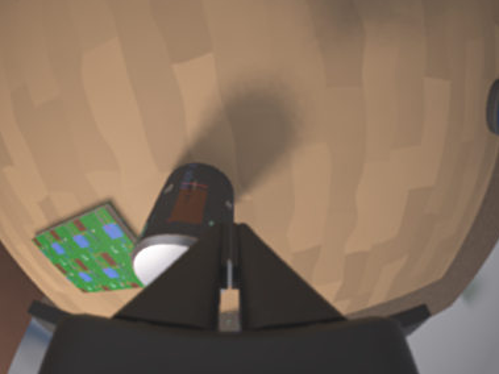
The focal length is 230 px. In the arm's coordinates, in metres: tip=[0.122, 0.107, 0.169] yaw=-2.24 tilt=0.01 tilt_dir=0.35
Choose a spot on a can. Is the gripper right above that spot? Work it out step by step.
Can: pixel (183, 217)
Going straight down, the gripper lands at: (232, 135)
Error right in the image ≈ -0.031 m
Error up in the image ≈ -0.026 m
Image right, in the arm's axes = (cos(yaw), sin(yaw)) = (cos(-2.24), sin(-2.24)) = (-0.620, -0.784)
Image up, in the arm's axes = (-sin(yaw), cos(yaw)) = (0.784, -0.620)
Move = error right × image right + error up × image up = -0.031 × (-0.620, -0.784) + (-0.026) × (0.784, -0.620) = (-0.001, 0.040) m
Goal = tip + move = (0.122, 0.107) + (-0.001, 0.040) = (0.121, 0.147) m
Length of the move = √((-0.001)² + 0.040²) = 0.040 m
Lined up (within 0.02 m)? 0.040 ≥ 0.02, so no
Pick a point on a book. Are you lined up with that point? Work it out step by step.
Book: pixel (92, 250)
Going straight down, the gripper lands at: (232, 135)
Error right in the image ≈ -0.199 m
Error up in the image ≈ -0.158 m
Image right, in the arm's axes = (cos(yaw), sin(yaw)) = (cos(-2.24), sin(-2.24)) = (-0.620, -0.784)
Image up, in the arm's axes = (-sin(yaw), cos(yaw)) = (0.784, -0.620)
Move = error right × image right + error up × image up = -0.199 × (-0.620, -0.784) + (-0.158) × (0.784, -0.620) = (0.000, 0.254) m
Goal = tip + move = (0.122, 0.107) + (0.000, 0.254) = (0.122, 0.361) m
Length of the move = √(0.000² + 0.254²) = 0.254 m
Lined up (within 0.02 m)? 0.254 ≥ 0.02, so no
